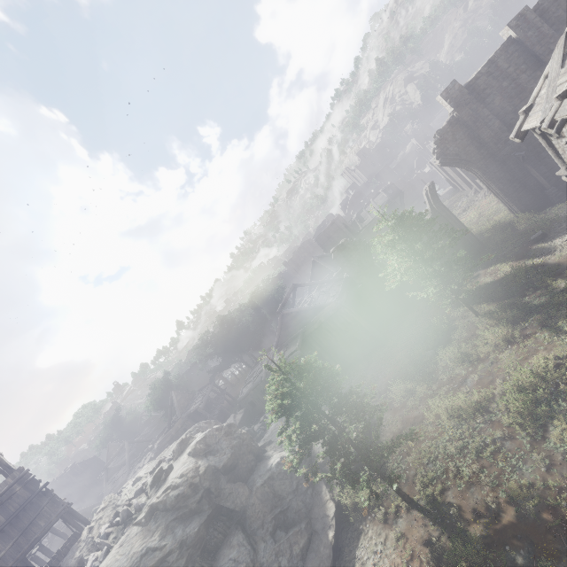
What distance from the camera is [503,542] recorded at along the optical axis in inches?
321

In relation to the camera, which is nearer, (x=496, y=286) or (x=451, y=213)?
(x=496, y=286)

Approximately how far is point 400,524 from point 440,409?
491 centimetres

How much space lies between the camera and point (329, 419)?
37.1 ft

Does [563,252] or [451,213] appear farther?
[451,213]

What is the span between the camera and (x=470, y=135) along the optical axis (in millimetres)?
21453

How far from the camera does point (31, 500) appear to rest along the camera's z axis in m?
17.9

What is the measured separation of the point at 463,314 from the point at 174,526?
19.8 metres

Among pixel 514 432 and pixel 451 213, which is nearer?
pixel 514 432

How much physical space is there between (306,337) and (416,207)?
6060 centimetres

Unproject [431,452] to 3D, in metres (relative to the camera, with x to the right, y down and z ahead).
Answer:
(6.39, 7.31, 12.28)

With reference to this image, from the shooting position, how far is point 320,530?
12422mm

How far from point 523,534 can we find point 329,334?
17572 mm

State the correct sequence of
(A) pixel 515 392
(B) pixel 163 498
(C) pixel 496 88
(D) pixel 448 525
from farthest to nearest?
(C) pixel 496 88, (B) pixel 163 498, (A) pixel 515 392, (D) pixel 448 525

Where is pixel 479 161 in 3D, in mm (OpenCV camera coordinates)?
(15088, -9366, 21797)

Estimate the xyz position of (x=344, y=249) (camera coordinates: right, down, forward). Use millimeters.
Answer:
(5402, -3036, 25234)

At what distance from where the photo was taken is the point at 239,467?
15.6m

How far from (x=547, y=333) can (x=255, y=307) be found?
39159mm

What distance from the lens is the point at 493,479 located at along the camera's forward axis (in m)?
9.57

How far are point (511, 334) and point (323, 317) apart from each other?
43.1 feet

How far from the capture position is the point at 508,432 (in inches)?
413

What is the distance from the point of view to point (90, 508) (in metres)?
40.7

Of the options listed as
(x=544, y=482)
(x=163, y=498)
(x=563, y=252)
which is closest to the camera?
(x=544, y=482)
